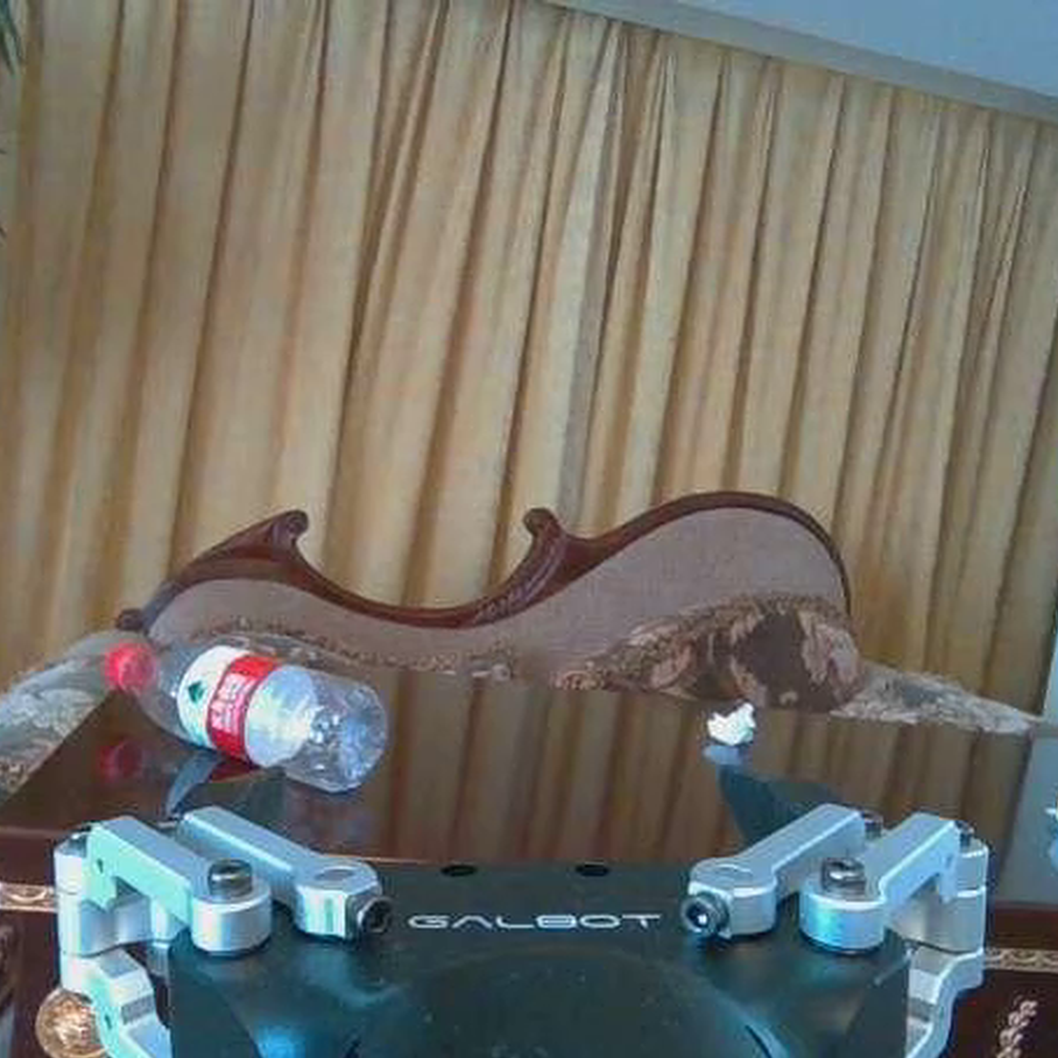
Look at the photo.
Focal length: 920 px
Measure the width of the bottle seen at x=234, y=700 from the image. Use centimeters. 6.0
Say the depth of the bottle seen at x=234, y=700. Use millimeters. 538
